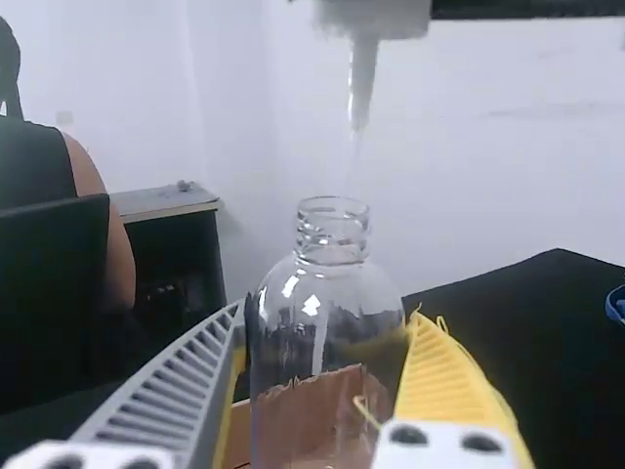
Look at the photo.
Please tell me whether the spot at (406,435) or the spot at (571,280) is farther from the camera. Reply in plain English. Probably the spot at (571,280).
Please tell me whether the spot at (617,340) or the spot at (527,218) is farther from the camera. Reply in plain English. Probably the spot at (527,218).
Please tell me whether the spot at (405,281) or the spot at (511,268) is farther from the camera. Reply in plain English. Probably the spot at (405,281).
